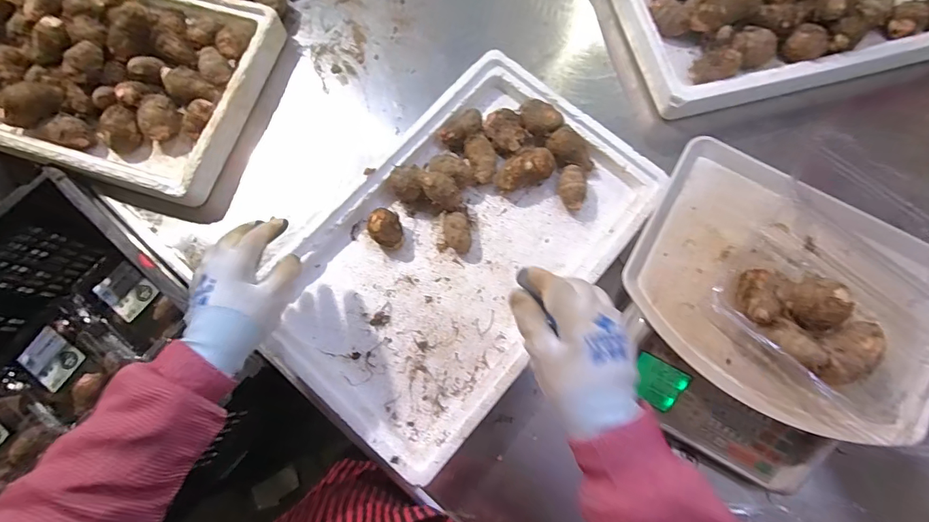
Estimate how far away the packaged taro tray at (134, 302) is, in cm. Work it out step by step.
Edges: (74, 300), (175, 300)
Physical size: about 15.2 cm
Size in the image = 175 - 74 = 101 px
Focal length: about 440 px
Distance from the camera = focal length * physical size / size in the image = 440 * 15.2 / 101 = 66.2 cm
